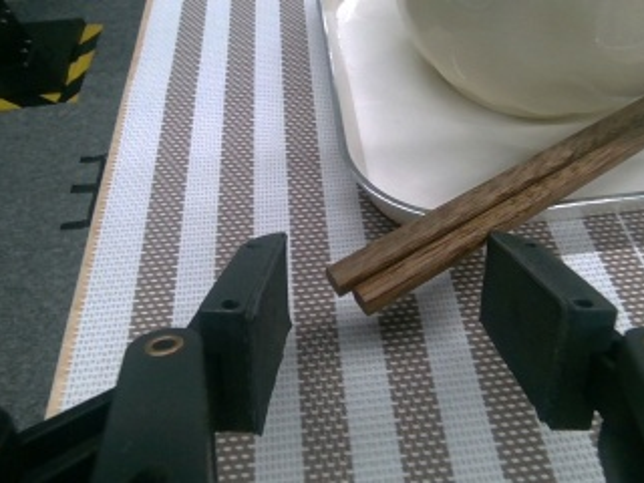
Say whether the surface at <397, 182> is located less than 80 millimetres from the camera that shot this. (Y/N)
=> N
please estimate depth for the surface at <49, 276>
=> About 837 millimetres from the camera.
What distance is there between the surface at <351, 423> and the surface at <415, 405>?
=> 17 millimetres
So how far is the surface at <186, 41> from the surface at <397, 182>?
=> Approximately 117 millimetres.
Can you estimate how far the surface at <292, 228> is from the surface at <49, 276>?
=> About 863 millimetres, straight-line.
